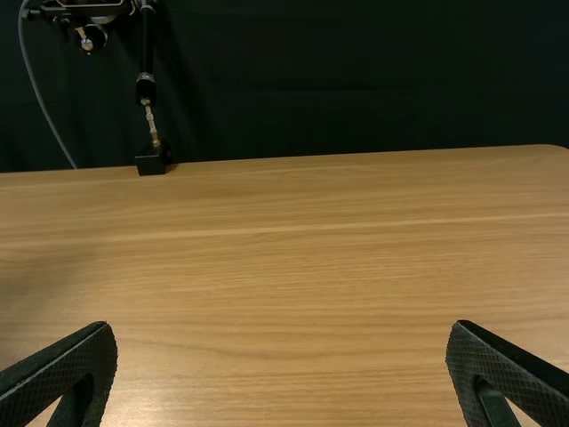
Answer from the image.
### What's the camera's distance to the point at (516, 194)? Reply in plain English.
The depth is 455 mm.

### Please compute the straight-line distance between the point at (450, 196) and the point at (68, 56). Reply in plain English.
691 mm

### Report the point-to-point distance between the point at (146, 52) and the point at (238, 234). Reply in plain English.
Just about 387 mm.

